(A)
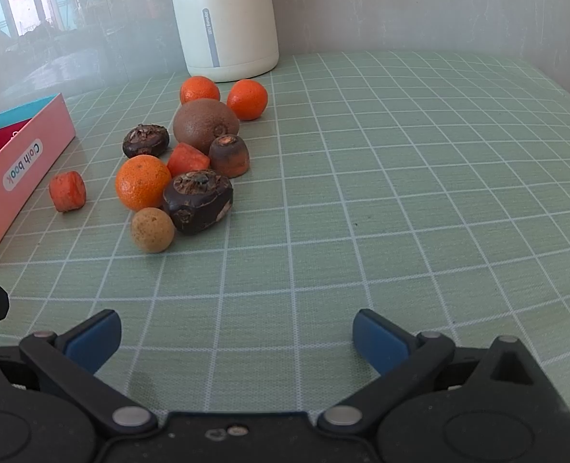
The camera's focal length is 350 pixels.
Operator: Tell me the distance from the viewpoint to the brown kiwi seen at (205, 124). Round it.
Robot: Depth: 26 centimetres.
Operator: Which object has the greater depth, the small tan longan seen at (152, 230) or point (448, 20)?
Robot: That would be point (448, 20).
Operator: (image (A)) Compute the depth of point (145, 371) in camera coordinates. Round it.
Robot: 15 centimetres.
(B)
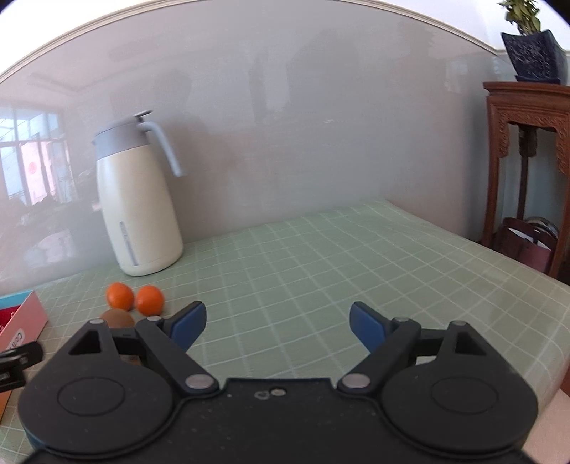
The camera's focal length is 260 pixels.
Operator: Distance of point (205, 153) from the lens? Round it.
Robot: It's roughly 49 centimetres from the lens.
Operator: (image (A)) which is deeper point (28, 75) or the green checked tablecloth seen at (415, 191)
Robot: That would be point (28, 75).
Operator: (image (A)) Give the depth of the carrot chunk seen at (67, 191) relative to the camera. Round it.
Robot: Approximately 23 centimetres.
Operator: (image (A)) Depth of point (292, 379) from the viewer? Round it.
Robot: 14 centimetres from the camera.
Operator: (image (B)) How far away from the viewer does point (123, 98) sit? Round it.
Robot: 40 centimetres.
